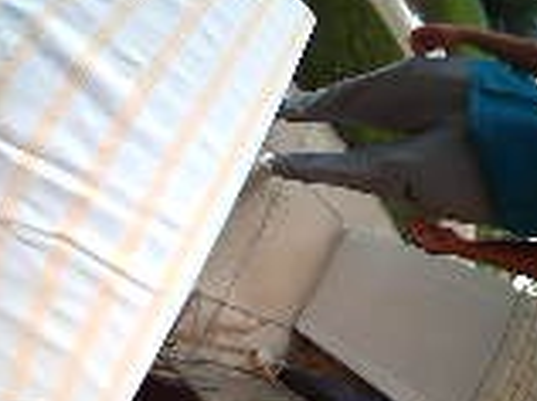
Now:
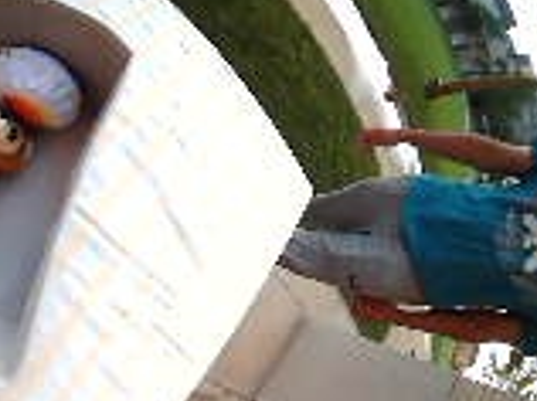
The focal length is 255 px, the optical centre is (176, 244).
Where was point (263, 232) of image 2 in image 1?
[240, 65]
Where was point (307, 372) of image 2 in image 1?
[351, 290]
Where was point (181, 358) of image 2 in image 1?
[131, 287]
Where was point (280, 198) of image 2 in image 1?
[260, 16]
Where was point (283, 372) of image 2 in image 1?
[324, 292]
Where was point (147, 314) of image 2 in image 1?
[44, 219]
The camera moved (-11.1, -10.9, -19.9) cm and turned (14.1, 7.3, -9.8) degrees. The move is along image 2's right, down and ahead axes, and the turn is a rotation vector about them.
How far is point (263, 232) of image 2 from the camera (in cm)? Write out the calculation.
Match in image 1: (240, 65)
Lens distortion: too large to triangulate
Estimated depth ~ 52.1 cm
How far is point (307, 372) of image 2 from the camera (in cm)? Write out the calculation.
Match in image 1: (351, 290)
Lens distortion: too large to triangulate
Estimated depth ~ 156.4 cm
